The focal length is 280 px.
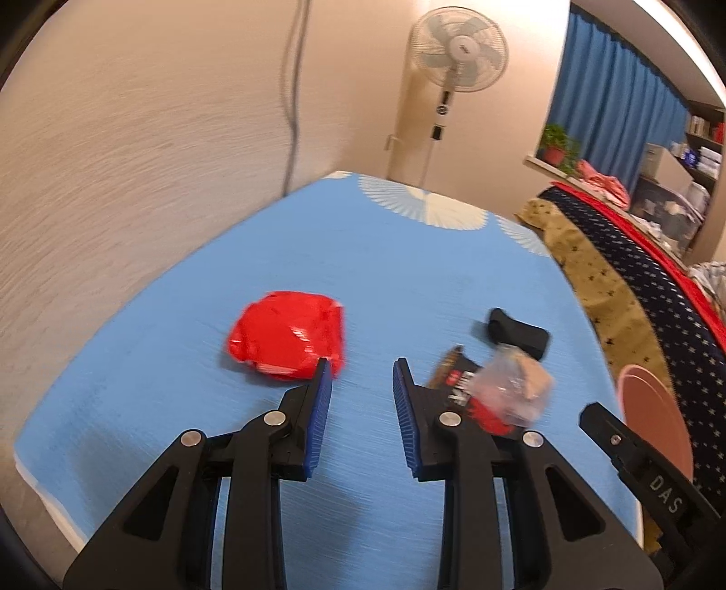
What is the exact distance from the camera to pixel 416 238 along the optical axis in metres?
0.38

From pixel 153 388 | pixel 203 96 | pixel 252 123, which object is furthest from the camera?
pixel 252 123

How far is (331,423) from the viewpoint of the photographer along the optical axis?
153 mm

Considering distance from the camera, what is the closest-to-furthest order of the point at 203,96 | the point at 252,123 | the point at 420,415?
the point at 420,415 → the point at 203,96 → the point at 252,123

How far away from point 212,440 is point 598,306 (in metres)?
0.74

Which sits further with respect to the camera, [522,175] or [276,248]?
[522,175]

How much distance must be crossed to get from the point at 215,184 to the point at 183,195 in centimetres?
4.5

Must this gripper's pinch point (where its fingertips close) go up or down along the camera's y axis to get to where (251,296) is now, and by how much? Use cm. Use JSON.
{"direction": "up", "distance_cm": 3.5}

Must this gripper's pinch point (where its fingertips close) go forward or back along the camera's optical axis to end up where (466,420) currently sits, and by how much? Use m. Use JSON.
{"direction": "back", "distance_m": 0.056}

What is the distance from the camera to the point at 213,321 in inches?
7.50

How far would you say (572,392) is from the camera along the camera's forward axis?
7.85 inches

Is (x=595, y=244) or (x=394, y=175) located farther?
(x=394, y=175)

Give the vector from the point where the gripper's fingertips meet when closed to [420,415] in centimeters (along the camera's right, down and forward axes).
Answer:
(1.8, 0.3, -4.8)

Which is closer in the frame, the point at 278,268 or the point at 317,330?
the point at 317,330

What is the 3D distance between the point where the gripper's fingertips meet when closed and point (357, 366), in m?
0.06

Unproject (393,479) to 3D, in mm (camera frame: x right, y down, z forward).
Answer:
(17, 101, 132)

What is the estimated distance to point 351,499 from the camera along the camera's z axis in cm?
11.9

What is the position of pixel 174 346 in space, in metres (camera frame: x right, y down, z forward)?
(-0.134, 0.036, 0.163)

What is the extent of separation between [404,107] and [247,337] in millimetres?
1527

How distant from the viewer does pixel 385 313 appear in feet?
0.79

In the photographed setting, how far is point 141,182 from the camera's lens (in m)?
0.15

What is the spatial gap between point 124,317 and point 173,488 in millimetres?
184

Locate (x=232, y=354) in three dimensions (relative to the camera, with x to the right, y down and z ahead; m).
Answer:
(-0.082, 0.036, 0.159)

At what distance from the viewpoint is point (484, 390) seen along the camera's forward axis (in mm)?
171

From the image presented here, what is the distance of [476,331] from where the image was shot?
0.806 ft

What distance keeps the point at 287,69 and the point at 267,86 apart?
4.7 centimetres

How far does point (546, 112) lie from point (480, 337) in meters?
1.60
